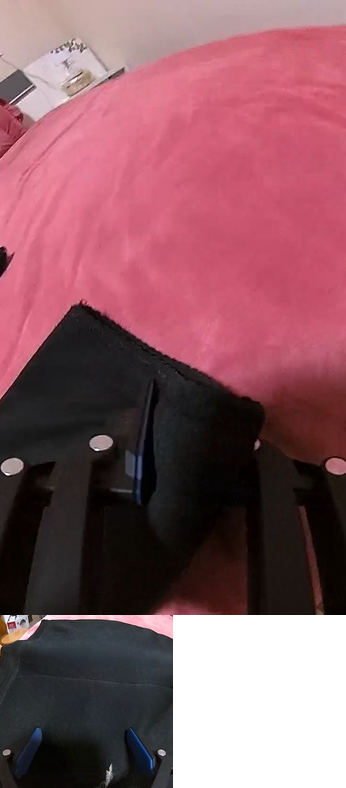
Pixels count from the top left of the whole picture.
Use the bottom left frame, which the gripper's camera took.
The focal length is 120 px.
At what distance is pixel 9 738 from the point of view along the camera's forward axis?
9.7 cm

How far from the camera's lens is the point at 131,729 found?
10.4 cm

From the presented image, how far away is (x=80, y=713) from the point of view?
0.397 ft

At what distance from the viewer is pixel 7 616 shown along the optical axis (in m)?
0.77

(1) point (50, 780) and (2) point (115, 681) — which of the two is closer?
(1) point (50, 780)

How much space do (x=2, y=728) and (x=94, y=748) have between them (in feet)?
0.33

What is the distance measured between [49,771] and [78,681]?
0.11 m

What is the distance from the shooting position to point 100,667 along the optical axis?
0.474ft

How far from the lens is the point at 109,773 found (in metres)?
0.09

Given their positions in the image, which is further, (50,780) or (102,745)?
(102,745)

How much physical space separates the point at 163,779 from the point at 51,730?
104 millimetres

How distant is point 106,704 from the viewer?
12.8cm

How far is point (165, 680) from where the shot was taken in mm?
145

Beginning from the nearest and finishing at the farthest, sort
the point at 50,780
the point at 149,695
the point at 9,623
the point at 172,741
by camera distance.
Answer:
the point at 50,780 < the point at 172,741 < the point at 149,695 < the point at 9,623

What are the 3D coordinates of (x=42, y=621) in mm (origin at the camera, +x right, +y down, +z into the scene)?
(-102, -187, 210)

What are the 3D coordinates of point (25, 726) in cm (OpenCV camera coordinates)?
(-6.4, 2.7, 10.8)
